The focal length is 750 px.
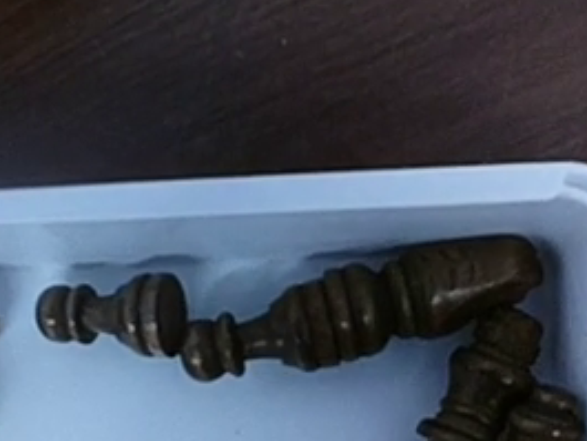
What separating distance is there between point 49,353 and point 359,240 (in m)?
0.07

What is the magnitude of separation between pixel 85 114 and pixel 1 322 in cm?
4.8

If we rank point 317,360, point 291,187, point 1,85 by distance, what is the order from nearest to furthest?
point 291,187 < point 317,360 < point 1,85

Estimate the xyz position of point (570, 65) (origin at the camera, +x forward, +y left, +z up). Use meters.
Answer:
(0.150, -0.059, 0.033)

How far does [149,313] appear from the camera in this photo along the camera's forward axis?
12.8 centimetres

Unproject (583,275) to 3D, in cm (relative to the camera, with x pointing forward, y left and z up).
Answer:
(11.5, -4.7, -0.9)

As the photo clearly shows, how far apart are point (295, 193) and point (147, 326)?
0.133ft

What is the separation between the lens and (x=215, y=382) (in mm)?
138

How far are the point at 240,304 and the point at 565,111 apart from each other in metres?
0.08

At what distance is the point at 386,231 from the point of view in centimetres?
12.1

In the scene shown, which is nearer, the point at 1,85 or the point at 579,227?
the point at 579,227

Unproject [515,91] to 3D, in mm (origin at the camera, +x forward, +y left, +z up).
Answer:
(150, -46, 27)

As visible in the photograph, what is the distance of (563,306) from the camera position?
125 mm

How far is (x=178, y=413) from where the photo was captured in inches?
5.39

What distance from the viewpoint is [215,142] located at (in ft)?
0.50

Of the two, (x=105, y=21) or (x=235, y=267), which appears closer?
(x=235, y=267)

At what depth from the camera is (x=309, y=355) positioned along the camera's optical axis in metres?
0.13

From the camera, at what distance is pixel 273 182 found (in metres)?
0.11

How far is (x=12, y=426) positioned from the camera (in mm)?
139

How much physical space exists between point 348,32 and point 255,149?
0.03m

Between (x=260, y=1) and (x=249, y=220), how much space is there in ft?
0.23

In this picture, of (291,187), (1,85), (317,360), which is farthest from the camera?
(1,85)

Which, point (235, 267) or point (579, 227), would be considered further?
point (235, 267)
